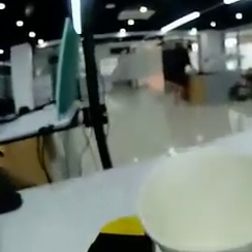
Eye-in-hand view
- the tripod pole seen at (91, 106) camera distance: 67cm
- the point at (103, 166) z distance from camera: 73cm
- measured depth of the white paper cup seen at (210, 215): 11cm
